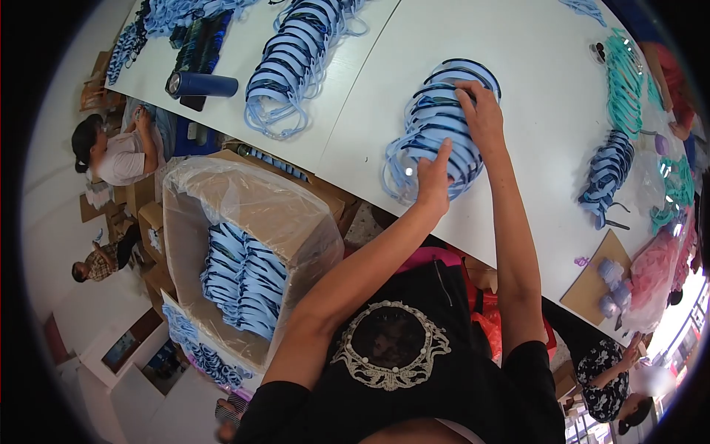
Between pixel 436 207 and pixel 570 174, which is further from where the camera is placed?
pixel 570 174

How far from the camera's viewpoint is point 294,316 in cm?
29.9

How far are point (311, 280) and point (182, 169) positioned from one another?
0.346 meters

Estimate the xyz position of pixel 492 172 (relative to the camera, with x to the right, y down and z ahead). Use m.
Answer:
(0.207, -0.089, 0.340)

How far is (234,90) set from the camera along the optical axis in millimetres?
508

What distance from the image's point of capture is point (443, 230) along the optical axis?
1.902 ft

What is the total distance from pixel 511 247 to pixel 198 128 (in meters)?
2.146

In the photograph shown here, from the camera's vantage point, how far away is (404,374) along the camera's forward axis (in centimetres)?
23.0

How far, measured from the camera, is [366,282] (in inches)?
12.58

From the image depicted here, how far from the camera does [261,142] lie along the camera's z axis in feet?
1.864

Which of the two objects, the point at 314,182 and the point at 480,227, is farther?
the point at 314,182

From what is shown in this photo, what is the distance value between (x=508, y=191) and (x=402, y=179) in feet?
0.849

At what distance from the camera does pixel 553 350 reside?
104.8 centimetres

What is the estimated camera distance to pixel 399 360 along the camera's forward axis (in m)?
0.258

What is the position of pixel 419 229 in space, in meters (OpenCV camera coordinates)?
(0.078, 0.007, 0.348)

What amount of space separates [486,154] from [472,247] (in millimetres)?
294

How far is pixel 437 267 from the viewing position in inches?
22.29

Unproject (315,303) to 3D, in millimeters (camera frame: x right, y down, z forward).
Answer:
(-77, 111, 304)

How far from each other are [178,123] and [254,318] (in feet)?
4.423

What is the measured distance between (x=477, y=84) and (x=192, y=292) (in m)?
0.996

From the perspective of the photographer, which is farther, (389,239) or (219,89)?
(219,89)
